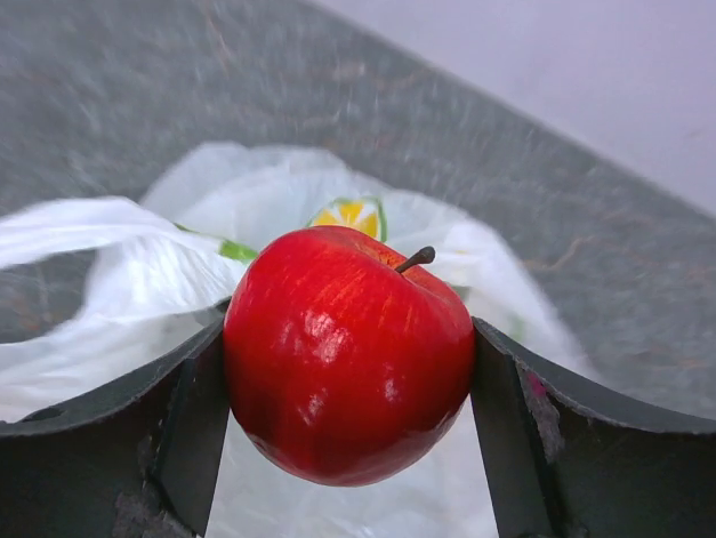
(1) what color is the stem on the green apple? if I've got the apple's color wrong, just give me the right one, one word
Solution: Red
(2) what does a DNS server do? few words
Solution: Translates domain names to IP addresses
(3) Find the distance between the red apple at 348,353 and the camera. (Unit: inches)
Solution: The distance from the camera to the red apple at 348,353 is 4.3 inches.
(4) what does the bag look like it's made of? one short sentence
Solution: It looks like thin white plastic.
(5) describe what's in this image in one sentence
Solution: A dark gripper holds a shiny red apple over a white plastic bag lying on a grey surface.
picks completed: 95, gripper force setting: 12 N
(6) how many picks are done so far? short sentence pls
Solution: 95 picks have been completed.
